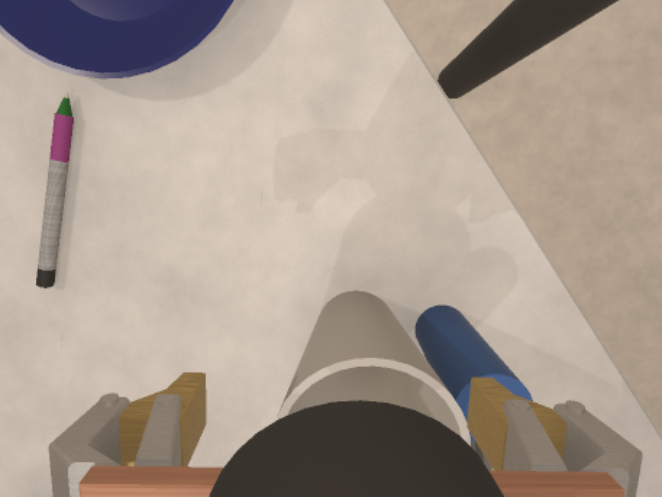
distance camera the pen at (55, 194)
Maybe 24 centimetres.
distance camera point (44, 367)
Maybe 27 centimetres.
distance camera the cylinder at (461, 355)
Maybe 19 centimetres.
distance camera point (36, 209)
Maybe 25 centimetres.
distance camera point (630, 349)
Maybe 125 centimetres.
